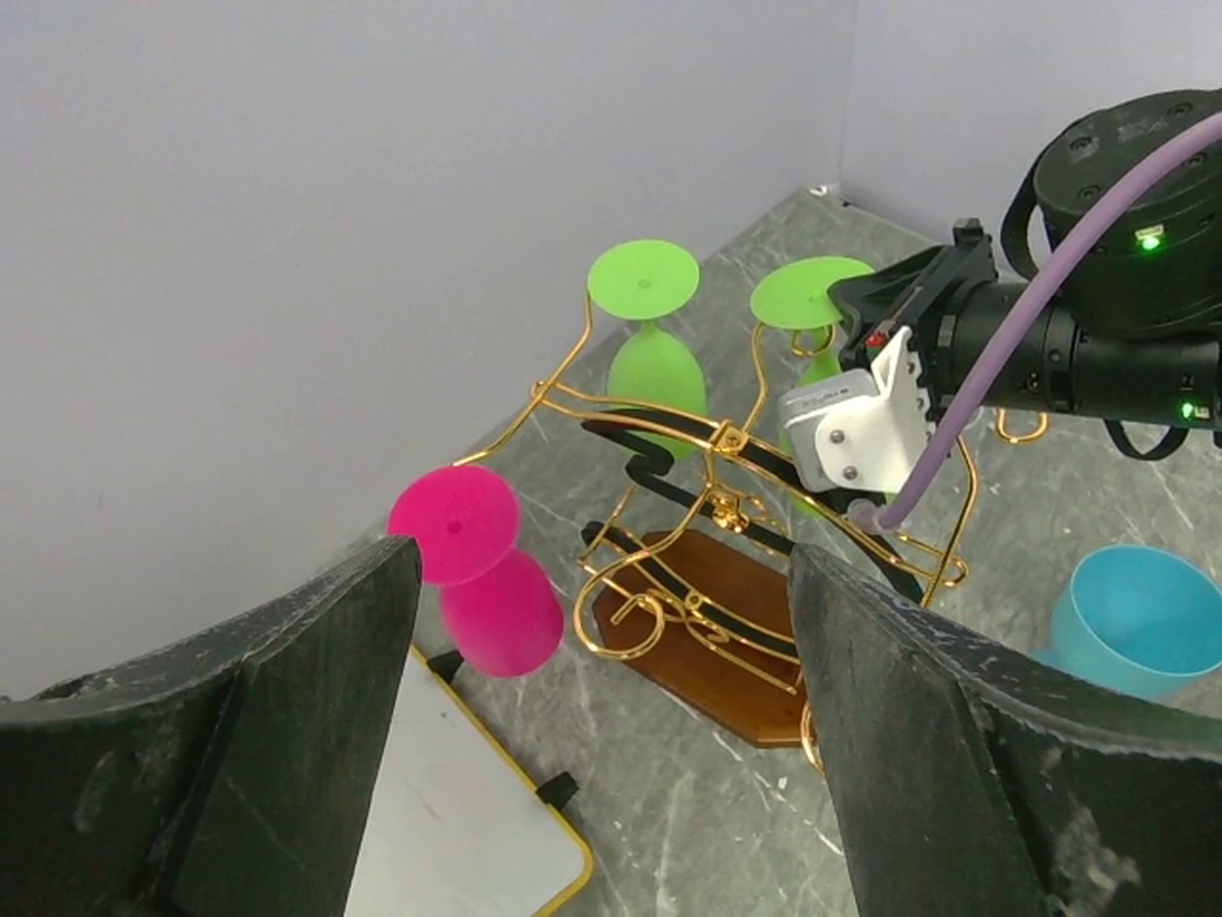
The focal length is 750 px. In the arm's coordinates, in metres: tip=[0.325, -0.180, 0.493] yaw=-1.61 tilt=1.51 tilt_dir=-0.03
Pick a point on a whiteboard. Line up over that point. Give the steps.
Whiteboard: pixel (461, 841)
Going straight down, the gripper lands at: (719, 891)
Gap right in the picture ≈ -0.172 m
Gap up in the picture ≈ 0.024 m
Picture right, in the arm's axes = (cos(yaw), sin(yaw)) = (cos(-1.61), sin(-1.61)) = (-0.039, -0.999)
Picture up, in the arm's axes = (-sin(yaw), cos(yaw)) = (0.999, -0.039)
Move = gap right * picture right + gap up * picture up = -0.172 * (-0.039, -0.999) + 0.024 * (0.999, -0.039) = (0.031, 0.171) m
Target = tip + move = (0.325, -0.180) + (0.031, 0.171) = (0.356, -0.009) m
Length of the move = sqrt(0.031^2 + 0.171^2) = 0.174 m
Lined up before moving (within 0.02 m)? 0.174 >= 0.02, so no
